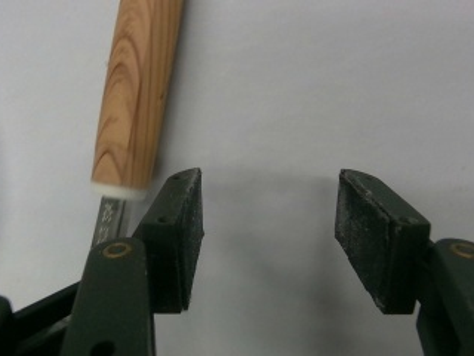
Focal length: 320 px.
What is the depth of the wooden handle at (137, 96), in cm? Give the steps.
Physical size ≈ 2.0 cm
Edge pixels: (104, 90), (164, 101)
Size in the image = sqrt((164 - 104)^2 + (101 - 90)^2) = 61 px
Depth = focal length * physical size / size in the image = 320 * 2.0 / 61 = 10.5 cm
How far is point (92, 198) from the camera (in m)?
0.130
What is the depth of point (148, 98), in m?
0.112
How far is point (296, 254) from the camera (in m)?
0.117
